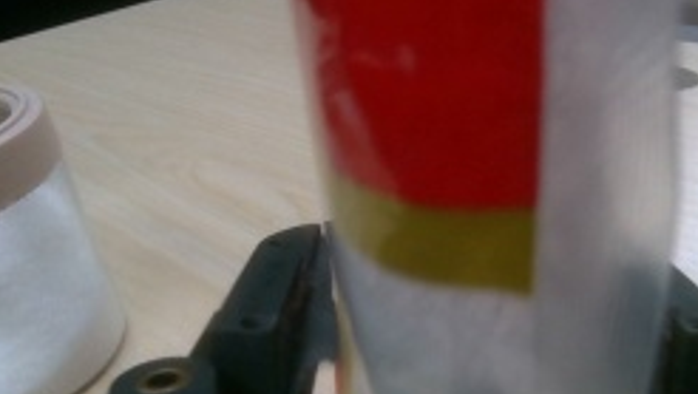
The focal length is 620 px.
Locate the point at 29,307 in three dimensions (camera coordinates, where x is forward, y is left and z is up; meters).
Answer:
(0.196, 0.099, -0.035)

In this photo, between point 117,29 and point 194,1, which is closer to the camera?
point 117,29

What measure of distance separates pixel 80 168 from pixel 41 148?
19.3cm

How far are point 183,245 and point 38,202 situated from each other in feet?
0.340

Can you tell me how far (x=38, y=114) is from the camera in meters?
0.195

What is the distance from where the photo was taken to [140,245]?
11.66 inches

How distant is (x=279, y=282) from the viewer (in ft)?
0.276

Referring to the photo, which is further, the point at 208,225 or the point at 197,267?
the point at 208,225

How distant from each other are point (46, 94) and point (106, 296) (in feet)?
1.032

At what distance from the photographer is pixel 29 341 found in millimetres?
199

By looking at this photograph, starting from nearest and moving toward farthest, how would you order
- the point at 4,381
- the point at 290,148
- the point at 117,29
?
the point at 4,381
the point at 290,148
the point at 117,29

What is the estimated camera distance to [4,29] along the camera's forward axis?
2.397 feet

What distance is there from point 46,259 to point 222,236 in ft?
0.339

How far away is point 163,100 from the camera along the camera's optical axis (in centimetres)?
45.3

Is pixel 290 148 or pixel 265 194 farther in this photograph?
pixel 290 148

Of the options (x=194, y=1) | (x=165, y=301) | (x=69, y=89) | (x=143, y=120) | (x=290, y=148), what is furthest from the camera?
(x=194, y=1)

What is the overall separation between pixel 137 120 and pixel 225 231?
0.165 metres

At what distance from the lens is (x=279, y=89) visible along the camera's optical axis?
1.494 ft

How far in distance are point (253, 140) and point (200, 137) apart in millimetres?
36

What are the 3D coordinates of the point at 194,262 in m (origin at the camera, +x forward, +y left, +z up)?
(0.279, 0.068, -0.029)

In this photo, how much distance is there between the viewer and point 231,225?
303 millimetres

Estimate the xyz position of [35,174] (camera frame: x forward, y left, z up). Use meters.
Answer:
(0.188, 0.092, 0.006)

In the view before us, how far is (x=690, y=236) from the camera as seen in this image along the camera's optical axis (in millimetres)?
257
